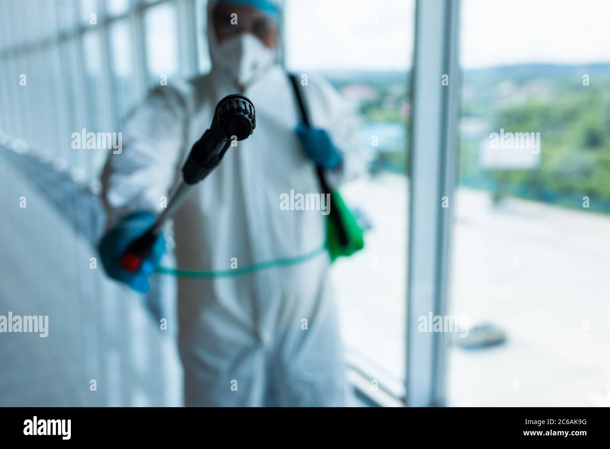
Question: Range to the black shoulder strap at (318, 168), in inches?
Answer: 74.8

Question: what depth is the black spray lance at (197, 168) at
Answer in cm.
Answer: 108.6

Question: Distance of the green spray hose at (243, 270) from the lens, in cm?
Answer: 183.9

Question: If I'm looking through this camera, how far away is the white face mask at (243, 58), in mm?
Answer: 1771

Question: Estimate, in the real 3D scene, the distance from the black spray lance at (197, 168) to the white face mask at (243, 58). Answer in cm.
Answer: 74.5

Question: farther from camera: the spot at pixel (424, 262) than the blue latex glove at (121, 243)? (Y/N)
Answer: Y.

